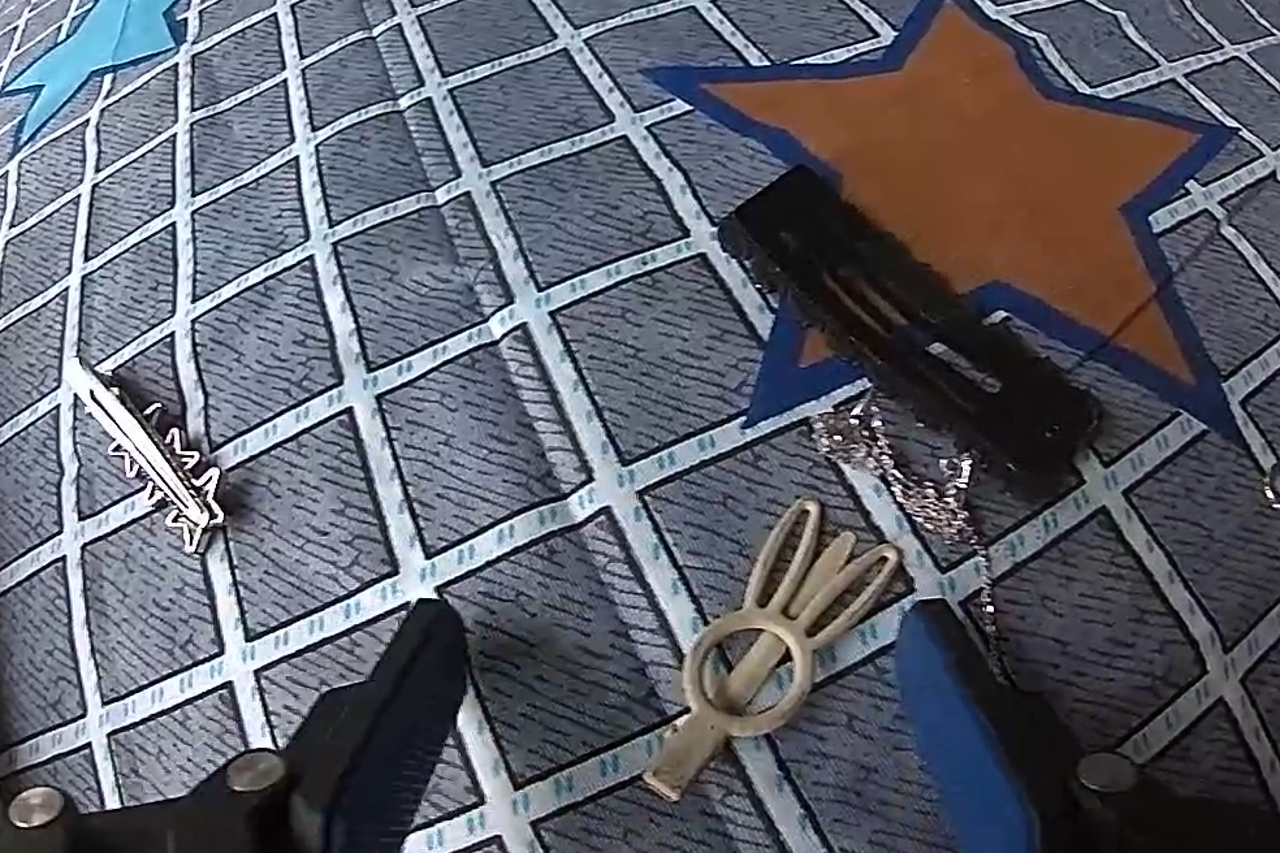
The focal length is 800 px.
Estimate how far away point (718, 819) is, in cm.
11.1
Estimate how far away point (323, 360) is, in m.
0.15
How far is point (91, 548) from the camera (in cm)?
13.8
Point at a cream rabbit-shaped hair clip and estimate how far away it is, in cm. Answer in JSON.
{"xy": [812, 585], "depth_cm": 12.7}
